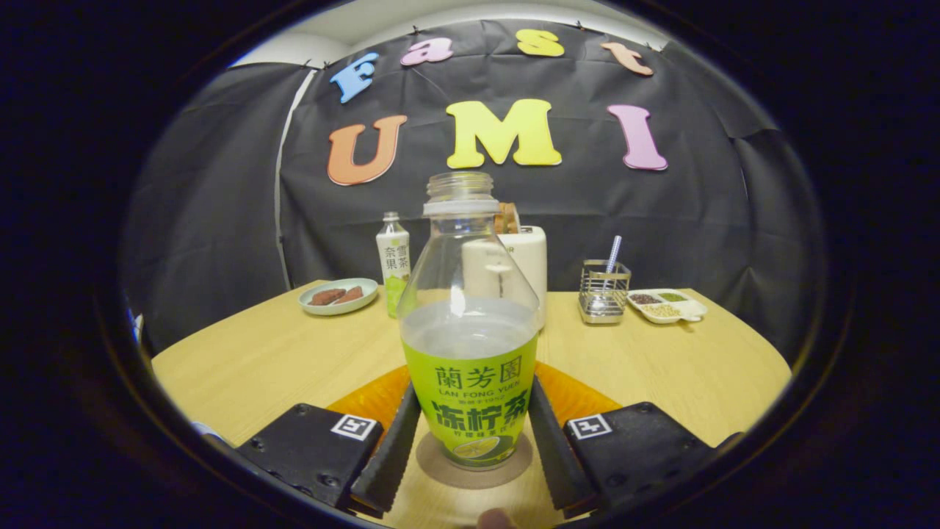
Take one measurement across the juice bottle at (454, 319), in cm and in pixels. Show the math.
Real size ≈ 5.9 cm
Endpoints: (398, 318), (537, 322)
Apparent size = √((537 − 398)² + (322 − 318)²) = 139 px
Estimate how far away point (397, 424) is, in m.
0.074
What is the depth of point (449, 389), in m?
0.088
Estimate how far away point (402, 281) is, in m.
0.419
